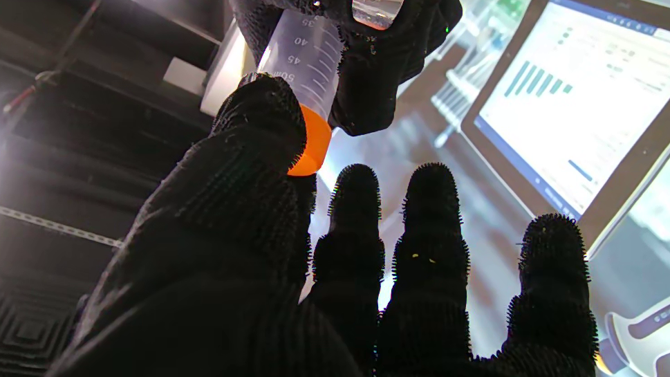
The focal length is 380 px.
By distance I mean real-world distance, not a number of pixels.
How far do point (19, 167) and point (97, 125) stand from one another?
1.080m

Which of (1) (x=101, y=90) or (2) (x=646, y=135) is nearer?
(2) (x=646, y=135)

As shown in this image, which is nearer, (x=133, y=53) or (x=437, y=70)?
(x=437, y=70)

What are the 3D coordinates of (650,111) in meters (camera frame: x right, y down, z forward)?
(0.455, -0.112, 0.545)

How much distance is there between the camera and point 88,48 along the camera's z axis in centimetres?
394.4

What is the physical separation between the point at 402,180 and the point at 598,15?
48.7 centimetres

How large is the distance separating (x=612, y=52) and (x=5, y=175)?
11.764 ft

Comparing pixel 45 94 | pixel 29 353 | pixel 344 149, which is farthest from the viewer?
pixel 45 94

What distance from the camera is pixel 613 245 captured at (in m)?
0.534

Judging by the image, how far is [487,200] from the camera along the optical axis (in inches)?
28.25

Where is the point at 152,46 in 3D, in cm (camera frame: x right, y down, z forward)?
(-219.2, -169.8, 441.2)

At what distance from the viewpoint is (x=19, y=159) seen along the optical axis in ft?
9.622

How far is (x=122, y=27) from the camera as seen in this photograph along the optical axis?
4.260 metres

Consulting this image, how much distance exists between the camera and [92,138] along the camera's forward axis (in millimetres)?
3671

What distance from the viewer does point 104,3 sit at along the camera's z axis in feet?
13.529

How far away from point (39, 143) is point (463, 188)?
3.714 metres

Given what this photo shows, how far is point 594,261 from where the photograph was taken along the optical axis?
54.6 centimetres

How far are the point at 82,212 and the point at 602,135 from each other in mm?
3275

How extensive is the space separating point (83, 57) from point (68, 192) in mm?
1725

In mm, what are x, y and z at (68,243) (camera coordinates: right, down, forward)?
(-1741, 358, 2426)

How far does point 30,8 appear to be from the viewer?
3.770 metres

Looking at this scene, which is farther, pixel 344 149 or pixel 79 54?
pixel 79 54

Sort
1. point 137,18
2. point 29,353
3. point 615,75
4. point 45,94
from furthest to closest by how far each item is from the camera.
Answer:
point 137,18, point 45,94, point 29,353, point 615,75
